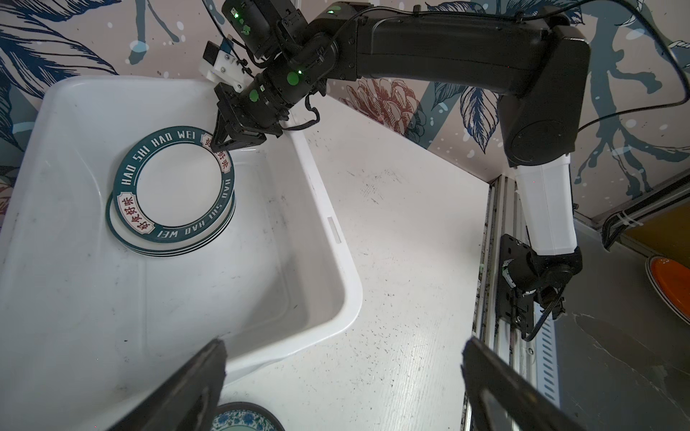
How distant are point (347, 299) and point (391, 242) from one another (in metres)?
0.252

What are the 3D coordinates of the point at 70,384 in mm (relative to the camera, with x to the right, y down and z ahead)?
(-322, 192, 286)

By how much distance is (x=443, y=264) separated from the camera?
19.65 inches

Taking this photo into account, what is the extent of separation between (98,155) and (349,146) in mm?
469

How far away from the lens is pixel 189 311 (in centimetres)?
35.0

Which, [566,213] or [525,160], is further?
[566,213]

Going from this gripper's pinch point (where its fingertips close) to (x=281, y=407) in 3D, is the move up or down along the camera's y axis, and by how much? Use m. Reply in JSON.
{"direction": "down", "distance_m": 0.193}

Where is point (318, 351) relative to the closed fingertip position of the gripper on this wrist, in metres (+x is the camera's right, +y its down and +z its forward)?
(-0.037, 0.147, 0.269)

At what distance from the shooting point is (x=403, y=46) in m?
0.245

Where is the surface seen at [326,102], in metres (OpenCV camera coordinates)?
(-0.047, -0.291, 0.697)

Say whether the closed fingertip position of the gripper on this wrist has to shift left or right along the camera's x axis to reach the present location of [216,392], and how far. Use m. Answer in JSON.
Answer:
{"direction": "left", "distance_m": 0.045}

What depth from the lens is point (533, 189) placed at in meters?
0.300

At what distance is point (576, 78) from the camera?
0.205m

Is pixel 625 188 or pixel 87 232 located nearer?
pixel 87 232

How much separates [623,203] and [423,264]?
0.581 meters

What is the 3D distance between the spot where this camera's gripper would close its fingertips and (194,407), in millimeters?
50

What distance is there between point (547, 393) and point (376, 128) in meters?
0.631

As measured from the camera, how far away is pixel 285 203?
473 millimetres

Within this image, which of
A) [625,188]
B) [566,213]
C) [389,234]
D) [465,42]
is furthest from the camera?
[625,188]

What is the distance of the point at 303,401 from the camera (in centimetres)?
32.9

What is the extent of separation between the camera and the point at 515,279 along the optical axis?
483 mm

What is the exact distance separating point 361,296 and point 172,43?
0.551 m

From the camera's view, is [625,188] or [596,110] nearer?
[596,110]

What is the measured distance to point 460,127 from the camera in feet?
2.202

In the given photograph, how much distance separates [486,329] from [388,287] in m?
0.199

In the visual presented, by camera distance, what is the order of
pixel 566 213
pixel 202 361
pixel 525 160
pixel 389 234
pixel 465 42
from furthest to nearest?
pixel 389 234, pixel 566 213, pixel 525 160, pixel 465 42, pixel 202 361

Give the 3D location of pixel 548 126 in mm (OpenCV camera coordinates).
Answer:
(200, -76, 235)
